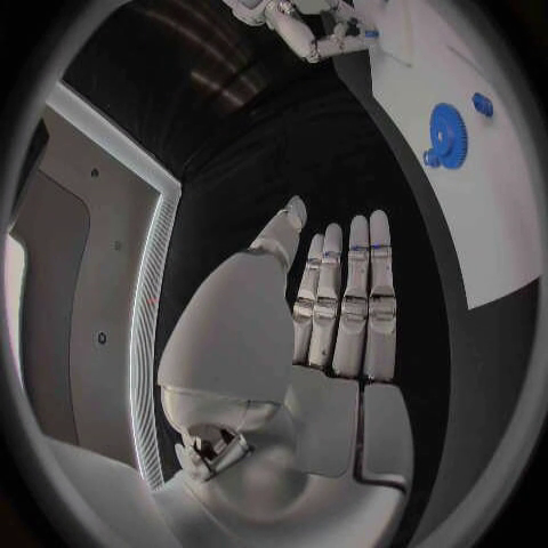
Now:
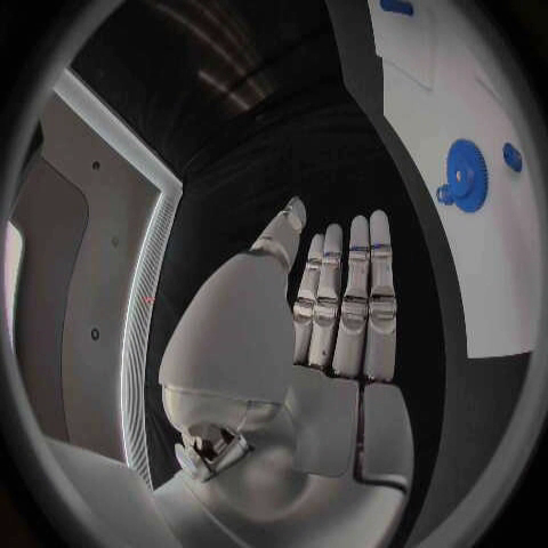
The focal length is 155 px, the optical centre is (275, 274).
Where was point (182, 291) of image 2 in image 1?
[186, 289]
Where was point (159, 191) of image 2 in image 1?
[158, 193]
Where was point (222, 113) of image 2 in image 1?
[216, 112]
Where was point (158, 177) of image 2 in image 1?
[157, 179]
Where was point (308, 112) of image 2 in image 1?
[302, 104]
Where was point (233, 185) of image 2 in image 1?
[231, 181]
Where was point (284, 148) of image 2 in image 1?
[280, 141]
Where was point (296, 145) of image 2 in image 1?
[291, 137]
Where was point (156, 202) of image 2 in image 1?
[156, 204]
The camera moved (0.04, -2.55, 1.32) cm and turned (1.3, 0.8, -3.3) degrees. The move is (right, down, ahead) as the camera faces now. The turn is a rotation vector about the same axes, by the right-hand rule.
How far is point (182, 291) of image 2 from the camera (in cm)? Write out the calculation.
Match in image 1: (186, 289)
Lens distortion: too large to triangulate
Depth ~ 92.9 cm
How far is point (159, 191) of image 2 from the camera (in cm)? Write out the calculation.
Match in image 1: (158, 193)
Lens distortion: too large to triangulate
Depth ~ 115.9 cm
